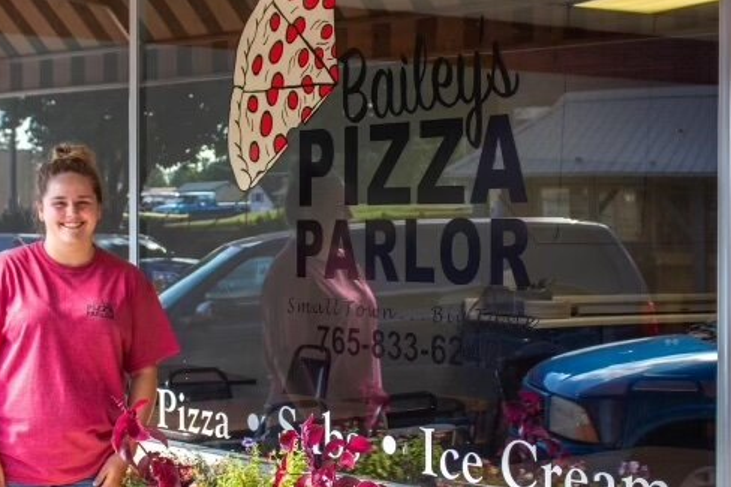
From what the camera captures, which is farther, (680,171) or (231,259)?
(231,259)

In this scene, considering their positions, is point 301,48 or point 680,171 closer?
point 680,171

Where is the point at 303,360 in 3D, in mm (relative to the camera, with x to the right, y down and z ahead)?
(-246, 462, 5481)

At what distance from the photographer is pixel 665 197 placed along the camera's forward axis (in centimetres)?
446

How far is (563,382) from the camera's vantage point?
14.7ft

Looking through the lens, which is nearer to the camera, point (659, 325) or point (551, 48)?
point (659, 325)

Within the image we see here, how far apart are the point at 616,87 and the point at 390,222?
0.96 m

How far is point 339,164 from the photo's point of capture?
17.8 ft

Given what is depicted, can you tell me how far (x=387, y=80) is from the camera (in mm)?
5211

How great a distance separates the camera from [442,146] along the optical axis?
16.4 feet

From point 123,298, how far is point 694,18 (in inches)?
79.1

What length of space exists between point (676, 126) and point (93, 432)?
2.12 metres

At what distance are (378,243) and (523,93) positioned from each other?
787 mm

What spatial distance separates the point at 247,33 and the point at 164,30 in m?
0.60

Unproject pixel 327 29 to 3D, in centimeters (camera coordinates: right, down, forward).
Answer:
(-14, -81, 525)

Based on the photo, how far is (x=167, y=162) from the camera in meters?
5.90

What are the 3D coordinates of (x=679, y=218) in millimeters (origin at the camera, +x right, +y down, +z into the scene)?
(989, -80, 4405)

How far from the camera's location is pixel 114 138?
612cm

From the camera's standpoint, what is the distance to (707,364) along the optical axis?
12.2ft

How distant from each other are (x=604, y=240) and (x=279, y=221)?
150 centimetres

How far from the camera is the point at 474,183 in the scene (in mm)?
4954
